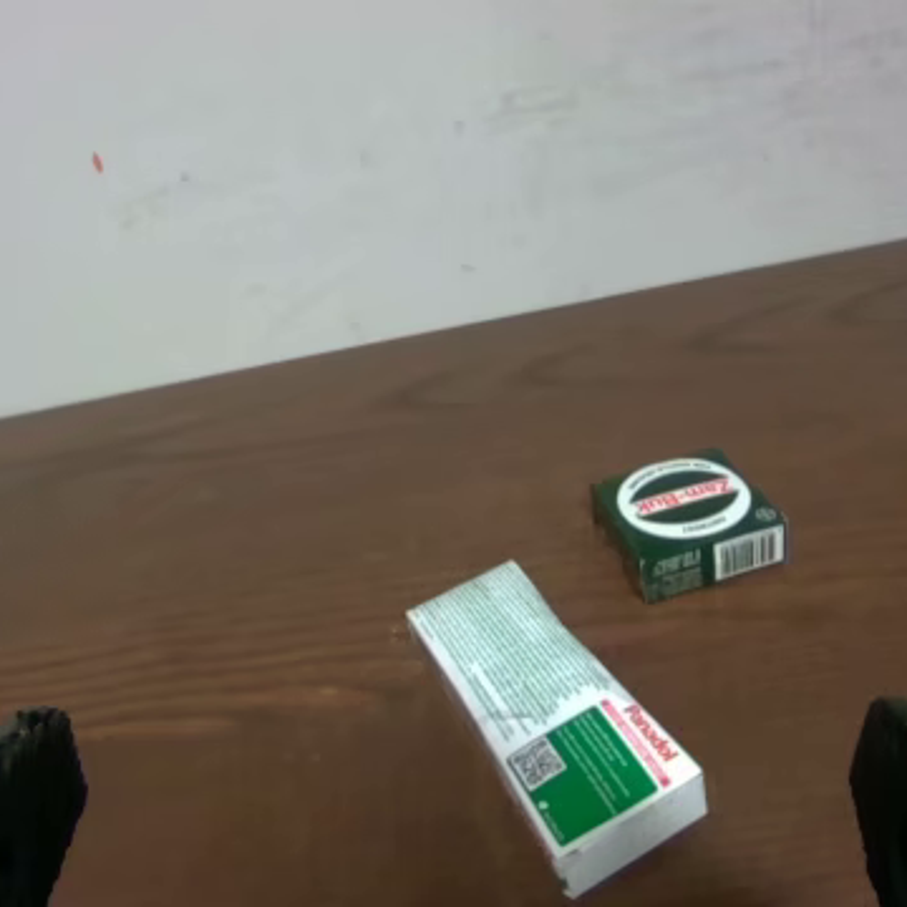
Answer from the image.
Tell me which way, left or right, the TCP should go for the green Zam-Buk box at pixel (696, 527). Confirmed: right.
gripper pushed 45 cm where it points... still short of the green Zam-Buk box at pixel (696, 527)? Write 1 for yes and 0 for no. 0
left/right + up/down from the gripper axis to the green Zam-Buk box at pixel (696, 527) Shift 10.3 cm right and 10.2 cm down.
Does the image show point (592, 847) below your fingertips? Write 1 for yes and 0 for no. 1.
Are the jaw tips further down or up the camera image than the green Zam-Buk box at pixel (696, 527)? In the camera image, the jaw tips appear further down.
